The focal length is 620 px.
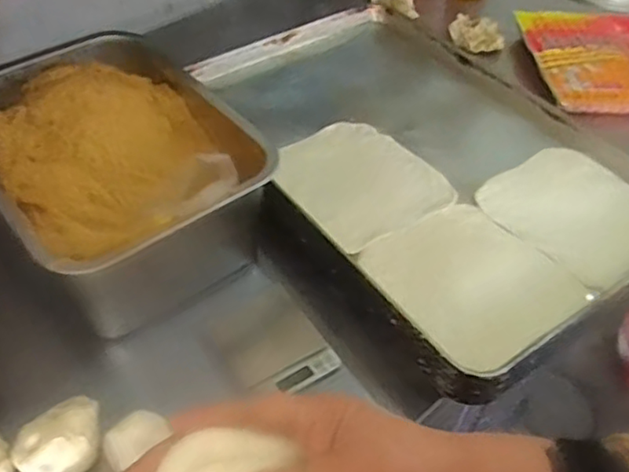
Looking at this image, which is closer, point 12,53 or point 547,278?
point 547,278

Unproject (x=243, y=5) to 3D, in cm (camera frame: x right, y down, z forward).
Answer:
(-13.1, -41.8, 113.0)

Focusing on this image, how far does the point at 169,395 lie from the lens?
65.9cm

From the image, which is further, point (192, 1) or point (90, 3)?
point (192, 1)

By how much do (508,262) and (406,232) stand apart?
0.116 m

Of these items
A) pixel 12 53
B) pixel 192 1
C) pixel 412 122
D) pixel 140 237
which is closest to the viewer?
pixel 140 237

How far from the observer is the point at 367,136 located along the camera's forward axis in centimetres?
83.8

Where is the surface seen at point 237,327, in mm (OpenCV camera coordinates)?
(-80, 95, 633)

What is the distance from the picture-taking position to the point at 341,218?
716 millimetres

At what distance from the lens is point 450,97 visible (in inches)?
35.27

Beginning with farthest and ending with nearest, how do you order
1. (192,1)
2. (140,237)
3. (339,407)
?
1. (192,1)
2. (140,237)
3. (339,407)

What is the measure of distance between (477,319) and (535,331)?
5.7 cm

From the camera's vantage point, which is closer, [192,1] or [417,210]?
[417,210]

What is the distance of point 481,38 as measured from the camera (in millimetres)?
1092

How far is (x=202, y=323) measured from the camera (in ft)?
2.048

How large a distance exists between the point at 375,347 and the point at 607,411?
3.563 ft

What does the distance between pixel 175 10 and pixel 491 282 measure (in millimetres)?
790

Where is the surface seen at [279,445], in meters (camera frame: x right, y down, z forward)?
(-0.017, 0.104, 0.305)

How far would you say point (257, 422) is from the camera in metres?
0.311

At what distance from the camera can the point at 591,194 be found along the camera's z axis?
2.574 ft

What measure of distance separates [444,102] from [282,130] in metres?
0.236

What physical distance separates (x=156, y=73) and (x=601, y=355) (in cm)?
127.3

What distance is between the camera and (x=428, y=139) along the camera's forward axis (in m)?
0.841
